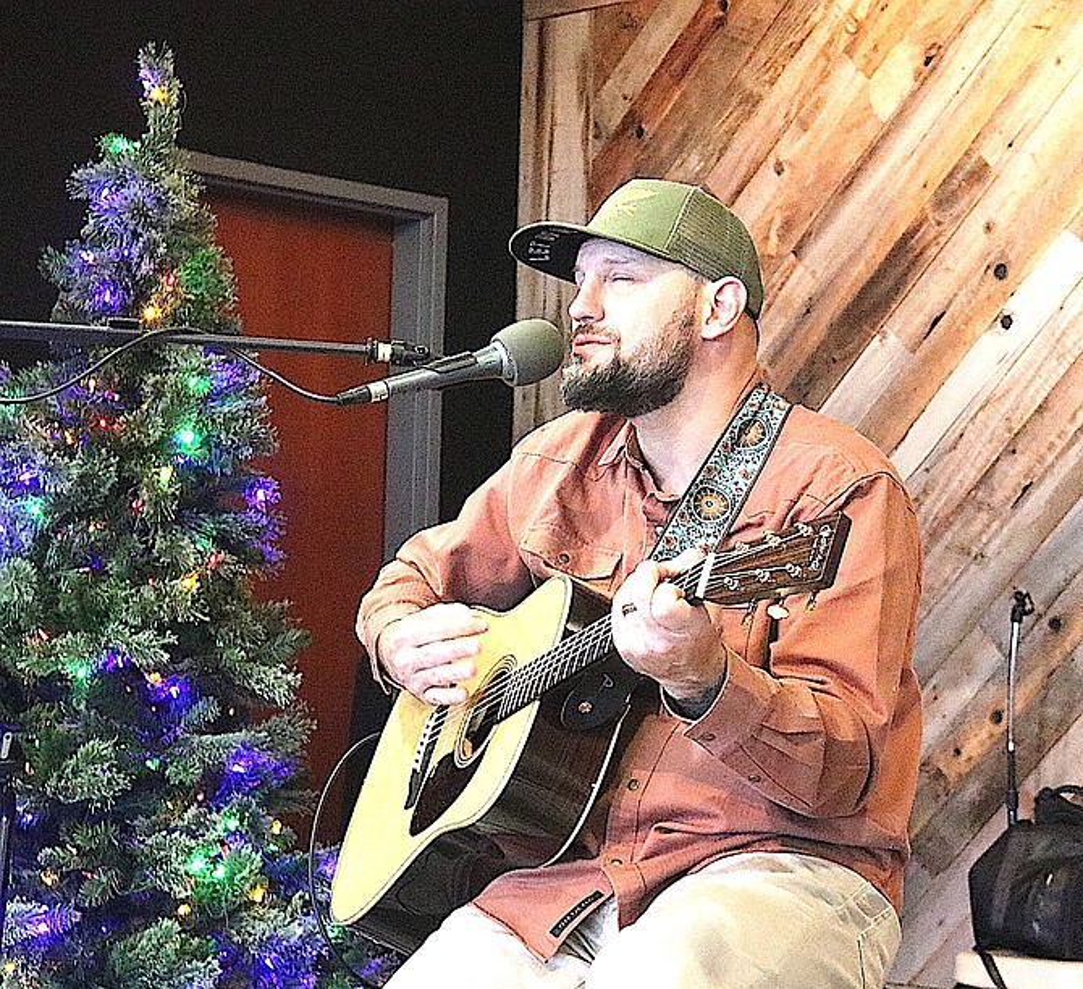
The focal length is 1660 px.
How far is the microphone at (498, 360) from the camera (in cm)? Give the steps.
Opposite edges: (340, 405), (549, 321)
Actual span parallel to the image plane ≈ 26.4 cm
Span in pixels = √((549 − 340)² + (405 − 321)²) = 225 px
Depth = focal length × actual span / span in pixels = 1660 × 26.4 / 225 = 194.8 cm
